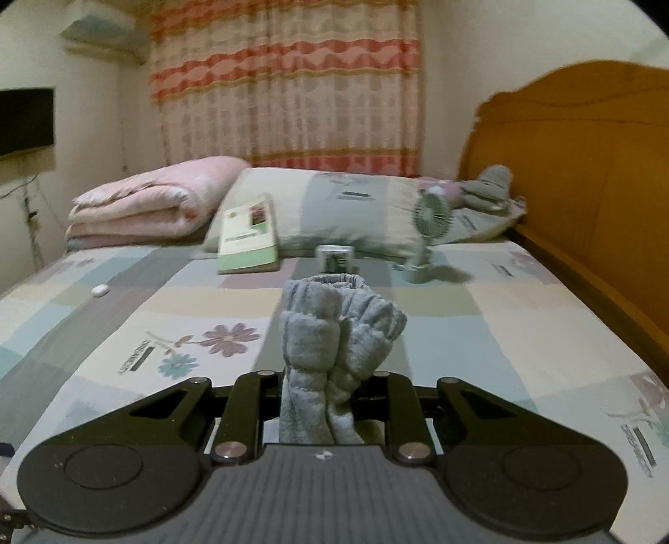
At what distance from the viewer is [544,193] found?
76.0 cm

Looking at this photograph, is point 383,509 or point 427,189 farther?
point 427,189

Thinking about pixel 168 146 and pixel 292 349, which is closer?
pixel 292 349

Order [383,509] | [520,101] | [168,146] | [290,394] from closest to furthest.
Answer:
[383,509] → [290,394] → [520,101] → [168,146]

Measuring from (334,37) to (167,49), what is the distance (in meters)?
1.510

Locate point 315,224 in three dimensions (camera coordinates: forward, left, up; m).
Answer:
(0.841, 0.028, 0.173)

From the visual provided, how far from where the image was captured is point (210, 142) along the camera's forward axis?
2315 millimetres

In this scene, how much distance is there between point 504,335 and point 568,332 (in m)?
0.155

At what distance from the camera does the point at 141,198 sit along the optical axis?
38.74 inches

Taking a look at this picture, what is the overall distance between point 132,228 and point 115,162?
1646mm

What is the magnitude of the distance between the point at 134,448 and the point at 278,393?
0.173 feet

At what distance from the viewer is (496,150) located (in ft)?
3.654

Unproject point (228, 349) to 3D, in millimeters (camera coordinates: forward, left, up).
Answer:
(513, 168, -107)

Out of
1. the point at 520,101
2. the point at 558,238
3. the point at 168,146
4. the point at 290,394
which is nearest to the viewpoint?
the point at 290,394

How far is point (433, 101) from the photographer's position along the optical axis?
210.0 centimetres

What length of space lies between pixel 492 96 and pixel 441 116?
1068 mm

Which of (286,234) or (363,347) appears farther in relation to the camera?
(286,234)

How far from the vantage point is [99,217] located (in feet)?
3.483

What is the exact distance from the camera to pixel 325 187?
34.93 inches

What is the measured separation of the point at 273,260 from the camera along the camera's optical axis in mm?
794

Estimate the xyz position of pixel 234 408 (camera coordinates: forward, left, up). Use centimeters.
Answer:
(7.5, 2.4, -3.2)

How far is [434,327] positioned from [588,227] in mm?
516

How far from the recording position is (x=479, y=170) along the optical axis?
1280 millimetres
